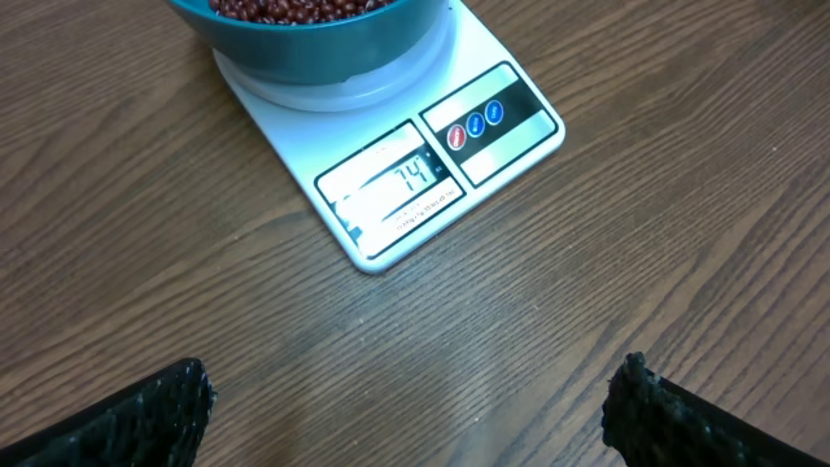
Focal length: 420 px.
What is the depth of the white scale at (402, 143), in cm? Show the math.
Real size ≈ 15.1 cm
Edge pixels: (289, 169), (487, 30)
Size in the image = √((487 − 289)² + (169 − 30)²) = 242 px
Depth = focal length × real size / size in the image = 420 × 15.1 / 242 = 26.2 cm
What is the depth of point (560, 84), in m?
0.282
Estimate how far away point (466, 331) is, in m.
0.234
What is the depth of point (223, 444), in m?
0.213
